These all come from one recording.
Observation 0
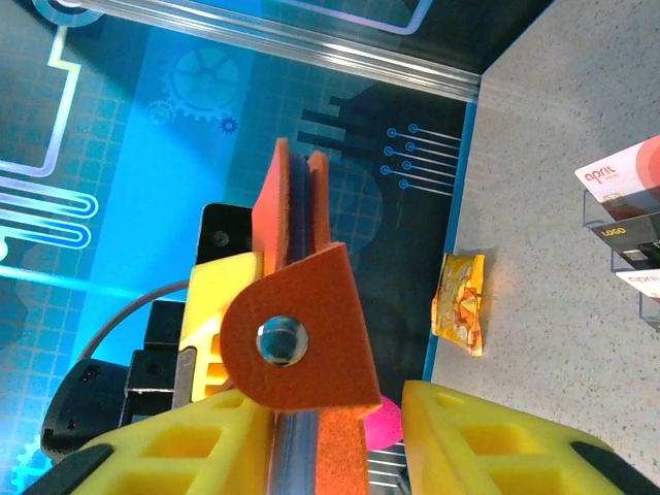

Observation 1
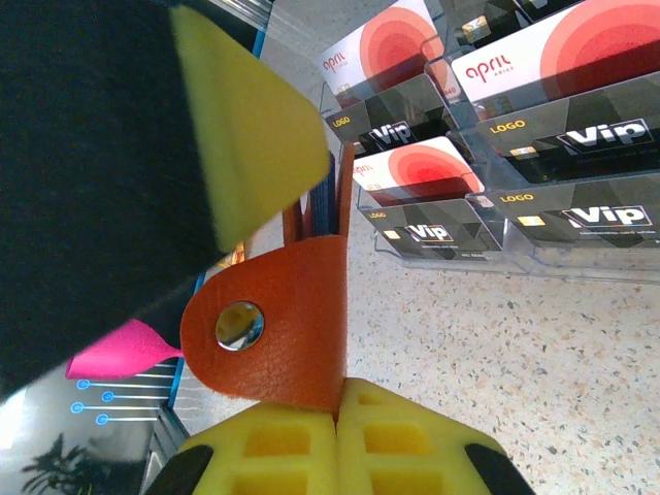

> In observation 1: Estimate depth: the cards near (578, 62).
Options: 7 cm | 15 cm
15 cm
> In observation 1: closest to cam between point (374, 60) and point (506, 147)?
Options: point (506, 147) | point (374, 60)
point (506, 147)
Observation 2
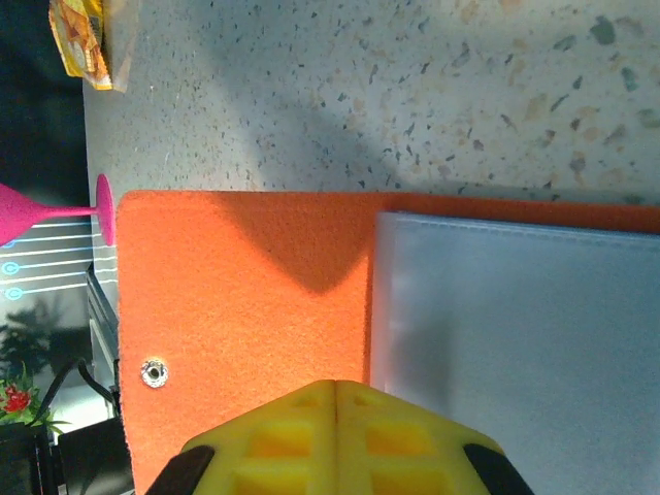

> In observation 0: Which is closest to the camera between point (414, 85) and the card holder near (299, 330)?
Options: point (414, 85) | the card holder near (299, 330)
the card holder near (299, 330)
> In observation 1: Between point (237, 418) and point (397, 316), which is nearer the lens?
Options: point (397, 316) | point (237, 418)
point (237, 418)
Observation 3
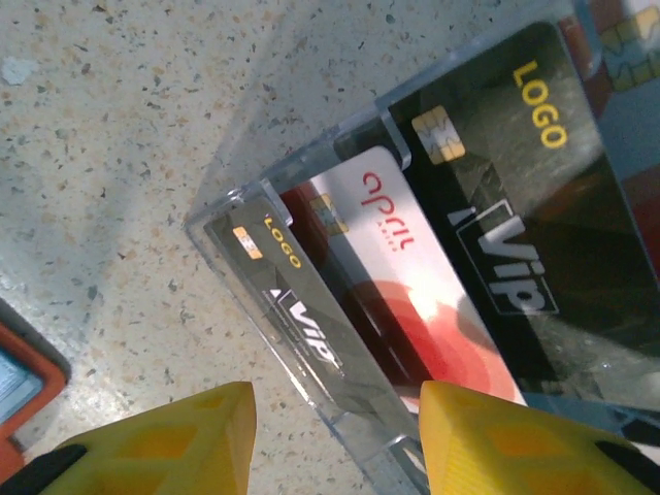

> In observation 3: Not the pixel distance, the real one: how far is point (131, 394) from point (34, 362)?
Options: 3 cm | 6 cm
3 cm
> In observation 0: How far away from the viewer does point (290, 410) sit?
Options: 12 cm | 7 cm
7 cm
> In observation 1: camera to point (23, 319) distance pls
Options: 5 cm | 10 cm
5 cm
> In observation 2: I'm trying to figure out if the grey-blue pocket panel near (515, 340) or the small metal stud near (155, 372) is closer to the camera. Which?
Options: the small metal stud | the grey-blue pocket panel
the grey-blue pocket panel
